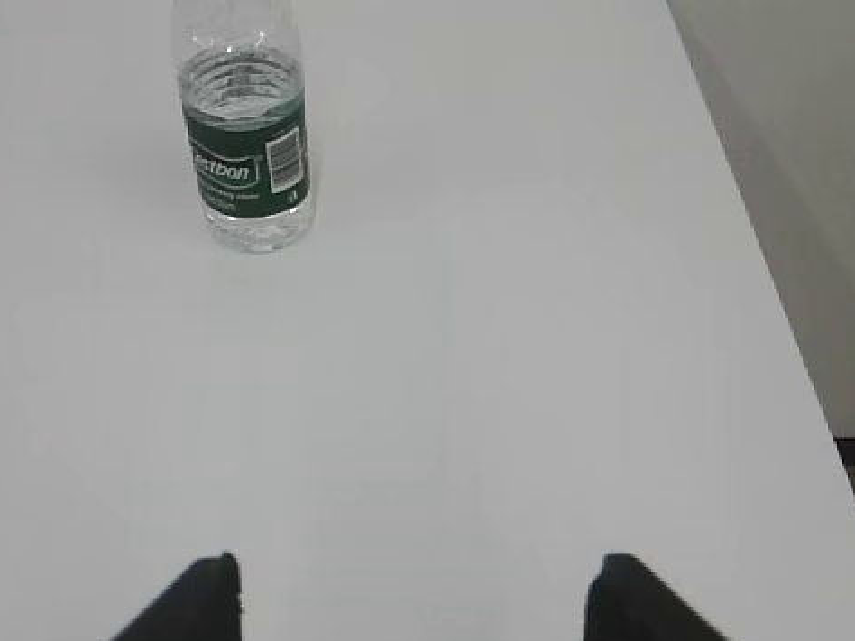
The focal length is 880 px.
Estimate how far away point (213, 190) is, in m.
0.426
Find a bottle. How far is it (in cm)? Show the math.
Position in the image: (235, 46)
Edge pixels: (188, 129), (303, 118)
Size in the image = sqrt((303 - 188)**2 + (129 - 118)**2) = 116 px
Real size ~ 5.2 cm
Depth = focal length * real size / size in the image = 880 * 5.2 / 116 = 39.4 cm
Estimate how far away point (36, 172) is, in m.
0.488
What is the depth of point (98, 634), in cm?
33.0
